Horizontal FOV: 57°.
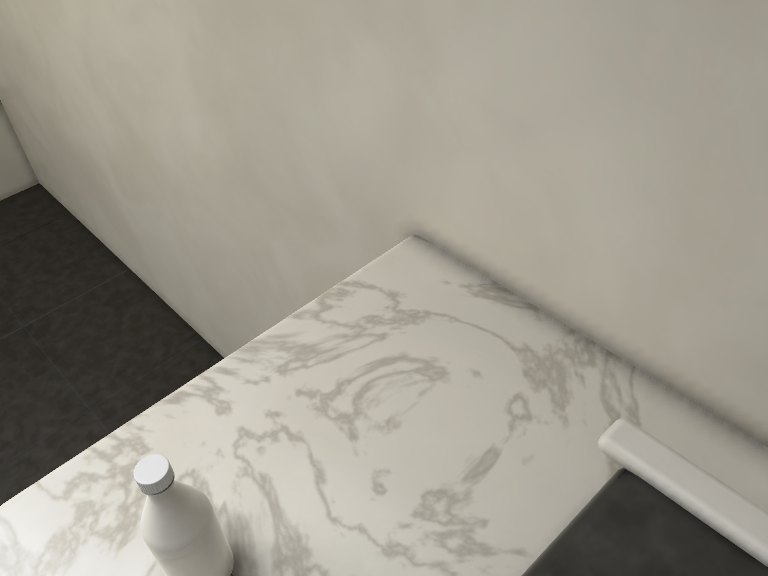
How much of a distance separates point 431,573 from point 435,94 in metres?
0.606

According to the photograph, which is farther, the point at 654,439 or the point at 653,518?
the point at 654,439

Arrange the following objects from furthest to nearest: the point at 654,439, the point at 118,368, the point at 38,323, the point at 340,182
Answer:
the point at 38,323 > the point at 118,368 > the point at 340,182 > the point at 654,439

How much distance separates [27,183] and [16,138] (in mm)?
228

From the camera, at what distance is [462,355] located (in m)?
0.969

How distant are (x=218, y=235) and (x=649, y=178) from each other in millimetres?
1329

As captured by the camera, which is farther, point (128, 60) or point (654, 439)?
point (128, 60)

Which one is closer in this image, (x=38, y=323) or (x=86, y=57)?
(x=86, y=57)

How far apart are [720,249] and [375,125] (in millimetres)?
552

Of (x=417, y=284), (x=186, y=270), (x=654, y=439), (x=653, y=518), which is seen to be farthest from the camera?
(x=186, y=270)

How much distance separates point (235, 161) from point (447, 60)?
2.516 ft

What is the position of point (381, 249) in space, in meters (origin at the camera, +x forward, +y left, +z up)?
(1.277, 0.005, 0.070)

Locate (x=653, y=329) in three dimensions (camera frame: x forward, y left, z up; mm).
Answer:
(880, -338, -52)

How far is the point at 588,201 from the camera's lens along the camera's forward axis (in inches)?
33.52

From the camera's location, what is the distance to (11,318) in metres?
2.675

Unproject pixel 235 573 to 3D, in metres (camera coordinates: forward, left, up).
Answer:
(0.762, 0.161, -0.310)

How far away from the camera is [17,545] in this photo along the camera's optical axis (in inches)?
31.44

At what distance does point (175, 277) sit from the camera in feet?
7.900

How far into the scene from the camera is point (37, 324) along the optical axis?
264.4 centimetres

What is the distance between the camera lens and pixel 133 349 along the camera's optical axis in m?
2.525

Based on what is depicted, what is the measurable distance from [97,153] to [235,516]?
186.0 centimetres

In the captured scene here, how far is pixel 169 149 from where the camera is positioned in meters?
1.820

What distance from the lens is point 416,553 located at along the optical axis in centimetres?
76.7
